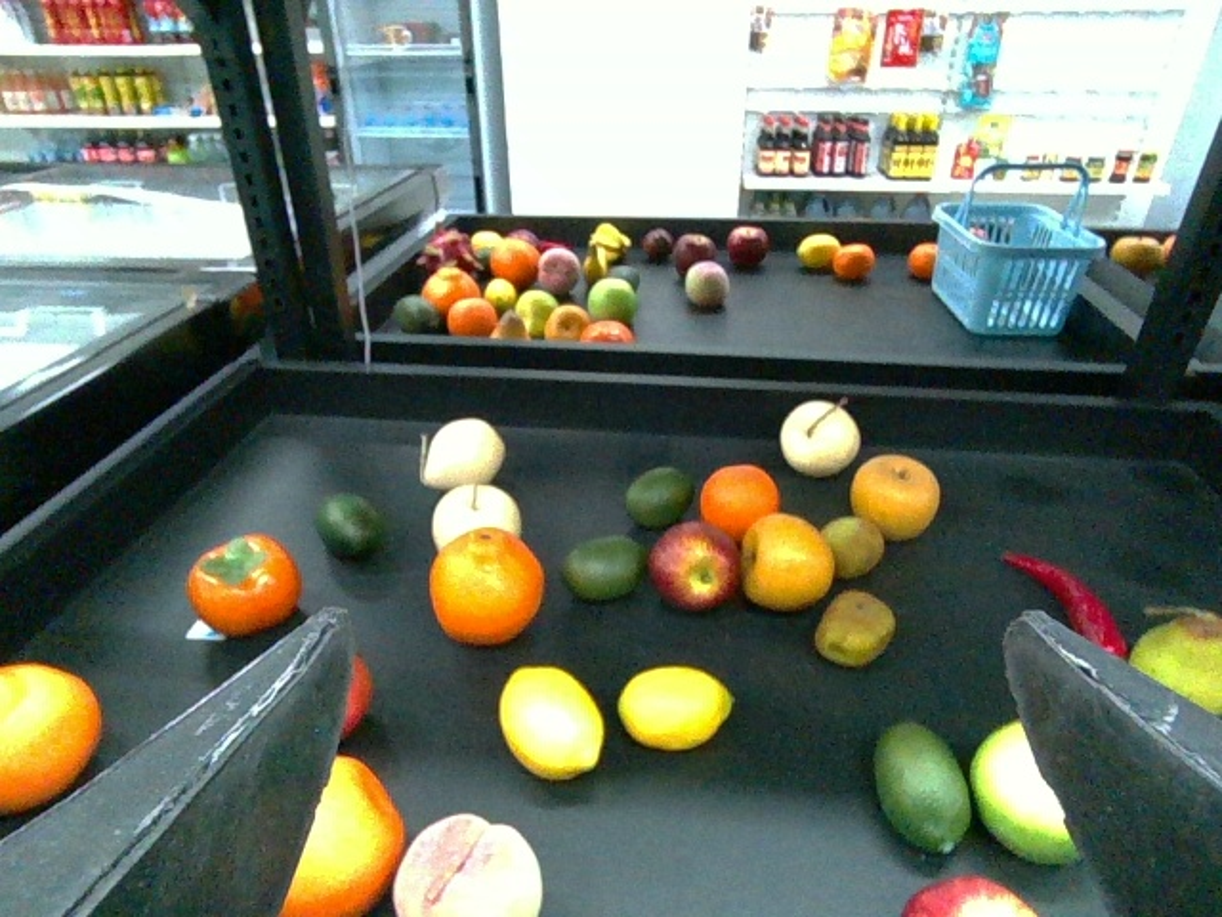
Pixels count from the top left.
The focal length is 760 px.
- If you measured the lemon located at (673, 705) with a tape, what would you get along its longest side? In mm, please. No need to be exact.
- around 82 millimetres
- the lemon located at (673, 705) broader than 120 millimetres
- no
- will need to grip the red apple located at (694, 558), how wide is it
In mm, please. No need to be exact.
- Looks like 81 millimetres.
